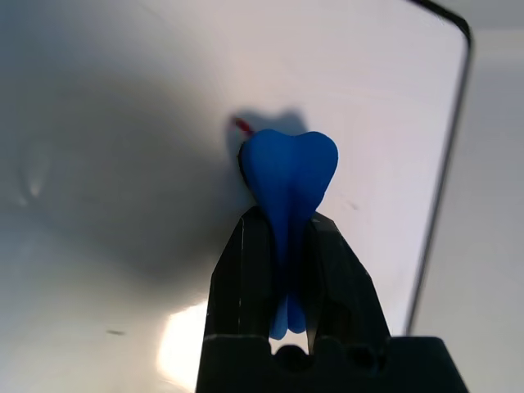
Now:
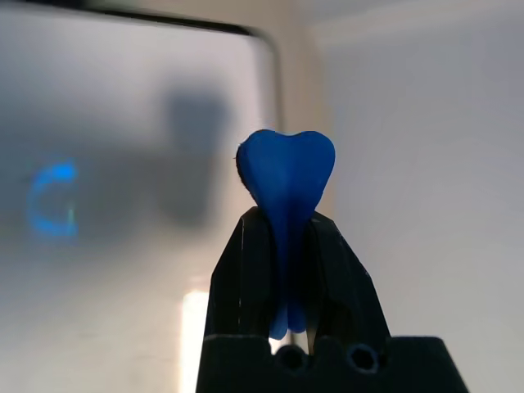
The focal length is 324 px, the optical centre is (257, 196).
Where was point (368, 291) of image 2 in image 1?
on the gripper
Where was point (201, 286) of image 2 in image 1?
hidden
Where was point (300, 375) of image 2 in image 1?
on the gripper
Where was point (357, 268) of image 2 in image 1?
on the gripper
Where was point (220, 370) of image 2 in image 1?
on the gripper
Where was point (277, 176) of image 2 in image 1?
moved
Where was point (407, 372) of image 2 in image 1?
on the gripper
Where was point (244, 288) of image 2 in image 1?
on the gripper
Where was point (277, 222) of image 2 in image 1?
on the gripper
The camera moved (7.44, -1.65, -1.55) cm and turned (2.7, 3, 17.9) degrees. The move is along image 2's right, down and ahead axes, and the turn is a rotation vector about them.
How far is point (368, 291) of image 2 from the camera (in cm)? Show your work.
In image 1: it moves with the camera, so can't triangulate
Estimated depth ≈ 8.1 cm
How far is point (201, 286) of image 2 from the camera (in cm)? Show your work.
In image 1: hidden, so can't triangulate
Estimated depth ≈ 17.3 cm
